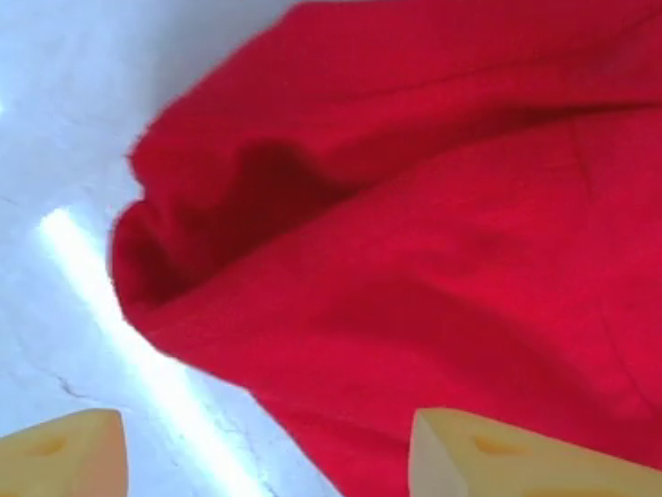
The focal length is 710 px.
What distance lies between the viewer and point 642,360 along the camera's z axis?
0.18m

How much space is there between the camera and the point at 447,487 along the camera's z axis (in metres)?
0.08

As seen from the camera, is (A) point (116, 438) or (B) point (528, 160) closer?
(A) point (116, 438)

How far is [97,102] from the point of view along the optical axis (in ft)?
0.47

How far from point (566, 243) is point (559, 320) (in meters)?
0.02

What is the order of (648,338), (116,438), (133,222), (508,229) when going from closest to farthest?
(116,438), (133,222), (508,229), (648,338)

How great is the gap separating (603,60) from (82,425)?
0.387 feet

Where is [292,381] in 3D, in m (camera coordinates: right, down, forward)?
(-0.008, 0.026, 0.145)

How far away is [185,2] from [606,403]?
0.13 meters

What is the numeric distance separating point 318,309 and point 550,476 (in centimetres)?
7.1

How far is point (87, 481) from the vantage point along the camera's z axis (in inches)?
3.01

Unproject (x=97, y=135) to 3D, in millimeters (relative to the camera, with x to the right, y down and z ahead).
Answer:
(-49, -24, 145)

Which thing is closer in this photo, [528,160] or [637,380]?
[528,160]

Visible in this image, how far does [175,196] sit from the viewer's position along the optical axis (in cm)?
13.5

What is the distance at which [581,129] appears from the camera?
0.15 meters

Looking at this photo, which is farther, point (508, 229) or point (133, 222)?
point (508, 229)

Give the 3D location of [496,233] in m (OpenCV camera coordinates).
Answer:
(0.034, -0.004, 0.154)

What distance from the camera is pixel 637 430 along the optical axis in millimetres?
184

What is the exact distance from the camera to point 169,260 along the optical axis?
0.14 m

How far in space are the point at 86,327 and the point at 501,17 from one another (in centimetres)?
11.4

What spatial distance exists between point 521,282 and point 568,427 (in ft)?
0.13

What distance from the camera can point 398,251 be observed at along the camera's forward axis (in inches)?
5.83

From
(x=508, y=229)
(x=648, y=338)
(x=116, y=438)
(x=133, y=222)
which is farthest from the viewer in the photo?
(x=648, y=338)
